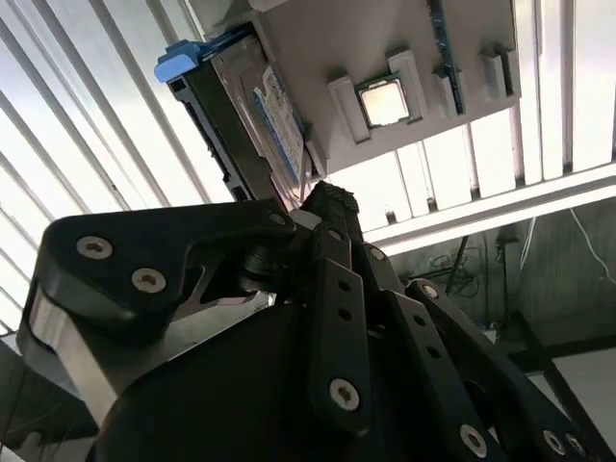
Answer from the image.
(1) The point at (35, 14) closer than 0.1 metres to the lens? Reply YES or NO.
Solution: NO
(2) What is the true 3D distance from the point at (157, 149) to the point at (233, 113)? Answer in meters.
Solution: 0.203
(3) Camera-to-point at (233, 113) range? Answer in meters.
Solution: 0.165
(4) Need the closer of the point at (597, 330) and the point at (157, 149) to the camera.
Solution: point at (157, 149)
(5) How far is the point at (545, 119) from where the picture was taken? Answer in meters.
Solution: 0.315
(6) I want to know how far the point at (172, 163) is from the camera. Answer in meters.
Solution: 0.346
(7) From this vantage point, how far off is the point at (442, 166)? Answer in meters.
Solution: 0.340
